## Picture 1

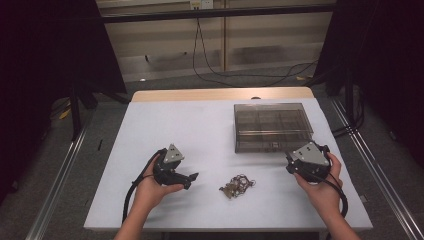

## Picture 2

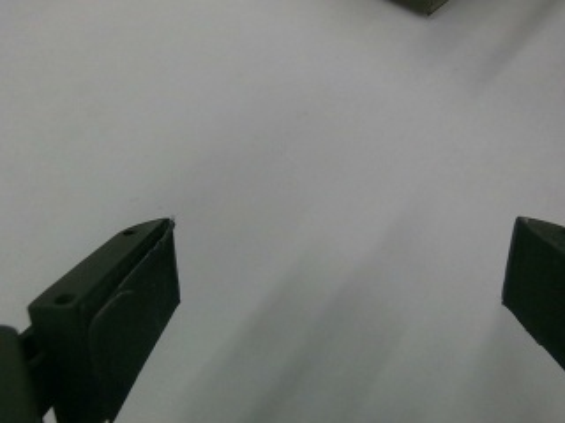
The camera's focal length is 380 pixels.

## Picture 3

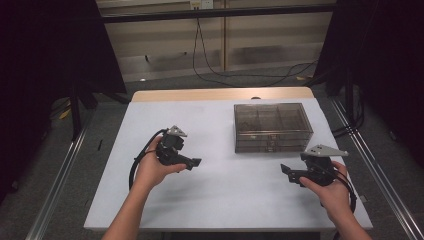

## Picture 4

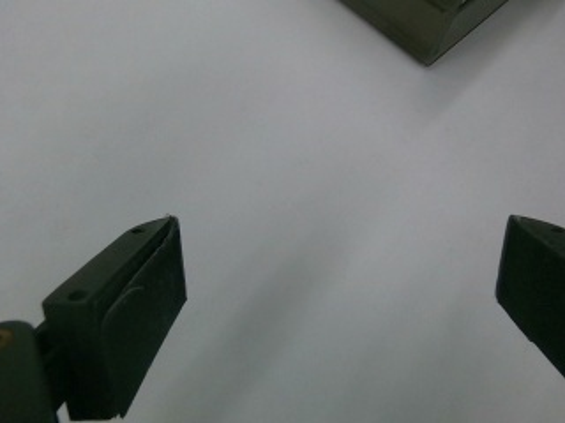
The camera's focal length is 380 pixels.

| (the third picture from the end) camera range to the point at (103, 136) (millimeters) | 191 |
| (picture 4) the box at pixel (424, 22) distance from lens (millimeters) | 195 |
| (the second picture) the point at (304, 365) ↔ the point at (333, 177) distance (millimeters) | 77 |
